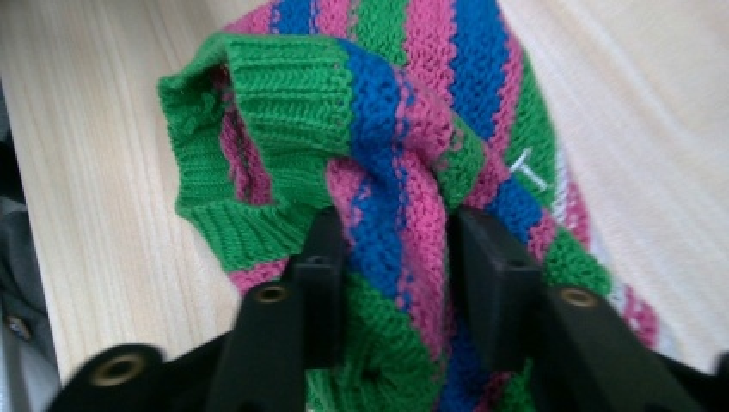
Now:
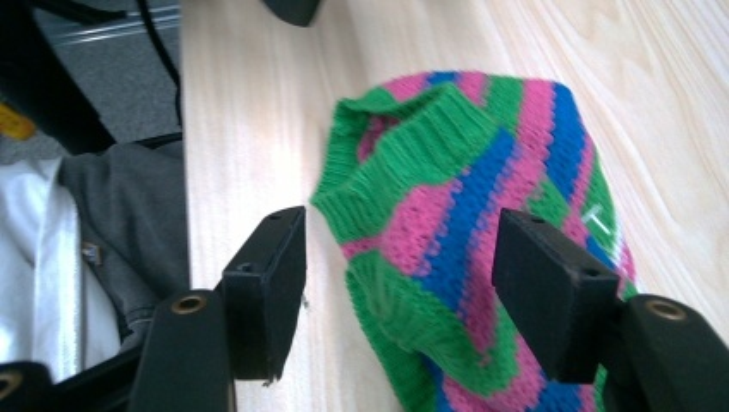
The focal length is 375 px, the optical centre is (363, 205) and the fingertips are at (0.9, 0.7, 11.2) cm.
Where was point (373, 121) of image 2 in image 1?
[226, 96]
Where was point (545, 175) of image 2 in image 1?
[454, 112]
